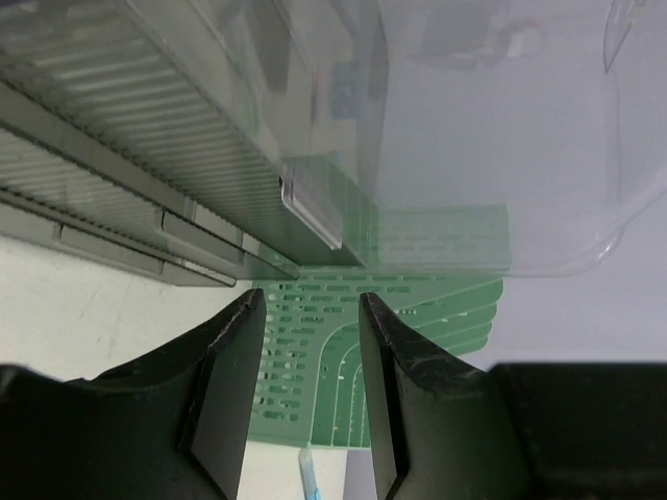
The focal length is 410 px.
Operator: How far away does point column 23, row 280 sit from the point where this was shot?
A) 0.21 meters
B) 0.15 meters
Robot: A
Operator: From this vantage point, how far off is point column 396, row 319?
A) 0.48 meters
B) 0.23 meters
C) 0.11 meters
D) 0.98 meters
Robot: C
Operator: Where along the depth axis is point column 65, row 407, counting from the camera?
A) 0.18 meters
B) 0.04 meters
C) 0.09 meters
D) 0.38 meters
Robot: B
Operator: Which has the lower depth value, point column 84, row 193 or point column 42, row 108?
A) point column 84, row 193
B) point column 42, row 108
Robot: B
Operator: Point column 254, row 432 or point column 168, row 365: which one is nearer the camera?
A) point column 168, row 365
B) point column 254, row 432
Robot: A
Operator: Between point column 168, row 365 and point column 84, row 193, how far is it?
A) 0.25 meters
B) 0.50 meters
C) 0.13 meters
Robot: C
